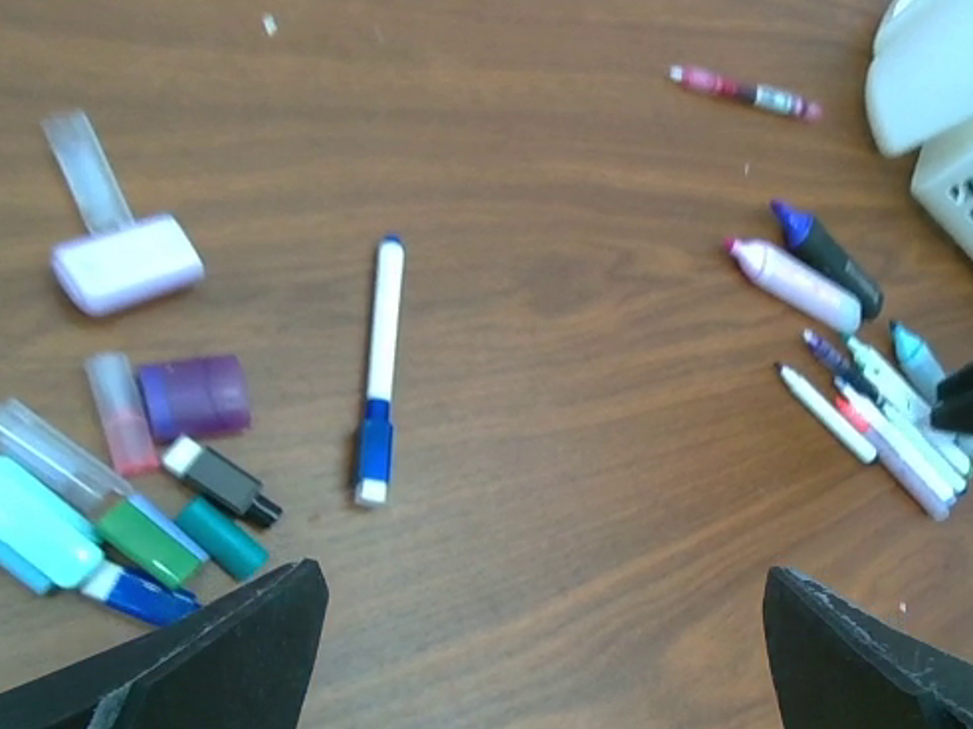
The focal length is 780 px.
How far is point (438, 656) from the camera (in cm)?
29.2
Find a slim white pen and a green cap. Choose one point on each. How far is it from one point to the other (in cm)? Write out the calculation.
Slim white pen: pixel (793, 379), depth ~ 42.6 cm
Green cap: pixel (127, 527), depth ~ 23.2 cm
Offset across the image ~ 26.2 cm
Depth offset = 42.6 - 23.2 = 19.4 cm
Straight-line distance = sqrt(offset across the image**2 + depth offset**2) = sqrt(26.2**2 + 19.4**2) = 32.6 cm
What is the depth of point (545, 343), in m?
0.35
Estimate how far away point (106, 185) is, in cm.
26.3
